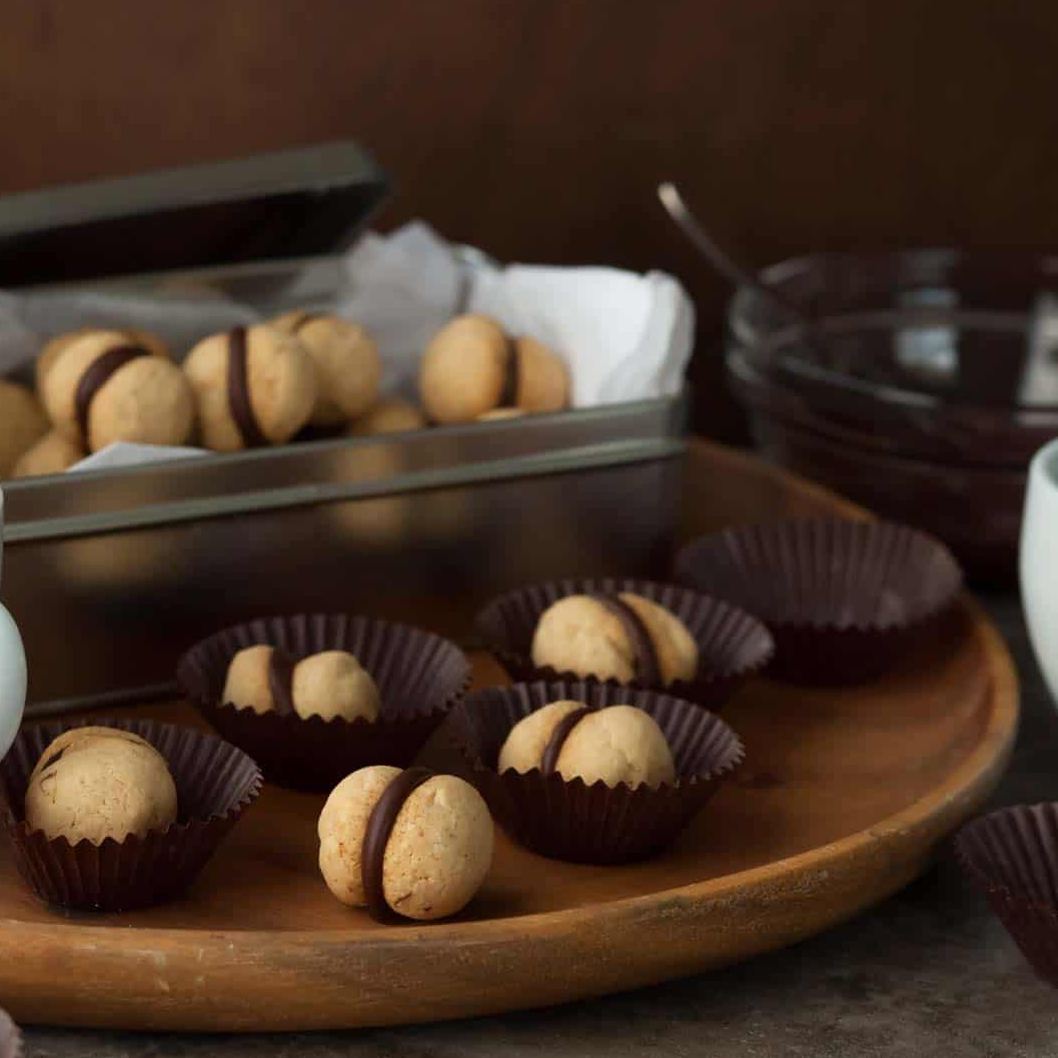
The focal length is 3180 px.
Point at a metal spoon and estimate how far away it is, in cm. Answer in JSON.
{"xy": [723, 255], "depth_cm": 74.6}
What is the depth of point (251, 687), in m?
0.588
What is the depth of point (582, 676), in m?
0.606
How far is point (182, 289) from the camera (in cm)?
70.1
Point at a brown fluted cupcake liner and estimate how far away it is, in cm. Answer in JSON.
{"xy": [693, 609], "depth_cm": 63.9}
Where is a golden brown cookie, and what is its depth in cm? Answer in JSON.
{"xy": [404, 842], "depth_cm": 53.4}
